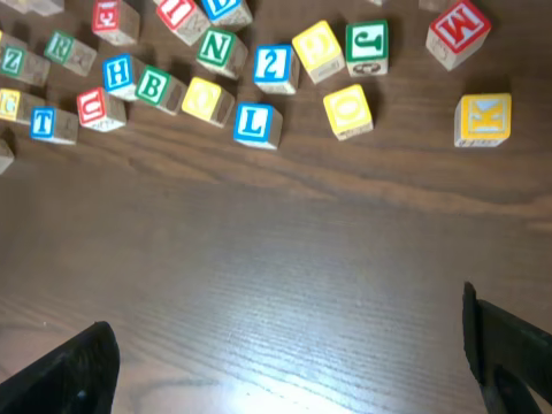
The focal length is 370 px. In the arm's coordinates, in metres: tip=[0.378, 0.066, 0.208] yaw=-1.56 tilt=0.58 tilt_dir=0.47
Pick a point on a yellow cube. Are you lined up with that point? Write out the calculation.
Yellow cube: at (484, 109)
Spot straight below the gripper: (353, 271)
Gap right in the picture ≈ 0.091 m
Gap up in the picture ≈ 0.114 m
Picture right, in the arm's axes = (cos(yaw), sin(yaw)) = (cos(-1.56), sin(-1.56)) = (0.011, -1.000)
Picture up, in the arm's axes = (-sin(yaw), cos(yaw)) = (1.000, 0.011)
Move = gap right × picture right + gap up × picture up = 0.091 × (0.011, -1.000) + 0.114 × (1.000, 0.011) = (0.115, -0.090) m
New position = tip + move = (0.378, 0.066) + (0.115, -0.090) = (0.493, -0.024) m
Length of the move = √(0.115² + (-0.090)²) = 0.146 m
Lined up (within 0.02 m)? 0.146 ≥ 0.02, so no
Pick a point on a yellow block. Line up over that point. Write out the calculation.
Yellow block: at (316, 44)
Spot straight below the gripper: (353, 271)
Gap right in the picture ≈ -0.023 m
Gap up in the picture ≈ 0.174 m
Picture right, in the arm's axes = (cos(yaw), sin(yaw)) = (cos(-1.56), sin(-1.56)) = (0.011, -1.000)
Picture up, in the arm's axes = (-sin(yaw), cos(yaw)) = (1.000, 0.011)
Move = gap right × picture right + gap up × picture up = -0.023 × (0.011, -1.000) + 0.174 × (1.000, 0.011) = (0.174, 0.025) m
New position = tip + move = (0.378, 0.066) + (0.174, 0.025) = (0.552, 0.091) m
Length of the move = √(0.174² + 0.025²) = 0.176 m
Lined up already (within 0.02 m)? 0.176 ≥ 0.02, so no
